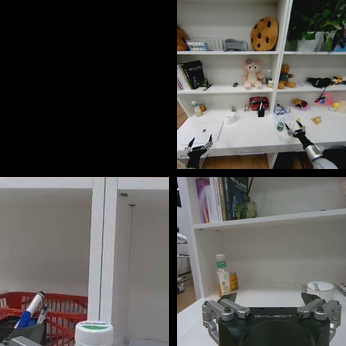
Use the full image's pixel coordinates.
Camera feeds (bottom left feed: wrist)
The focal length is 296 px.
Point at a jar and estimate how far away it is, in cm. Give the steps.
Location: (93, 337)
Edge pixels: (75, 337), (112, 337)
Apparent size = 112 - 75 = 37 px
True size ≈ 3.1 cm
Depth = focal length × true size / apparent size = 296 × 3.1 / 37 = 24.8 cm
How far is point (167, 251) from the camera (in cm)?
66.8
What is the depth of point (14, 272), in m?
0.74
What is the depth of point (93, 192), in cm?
45.0
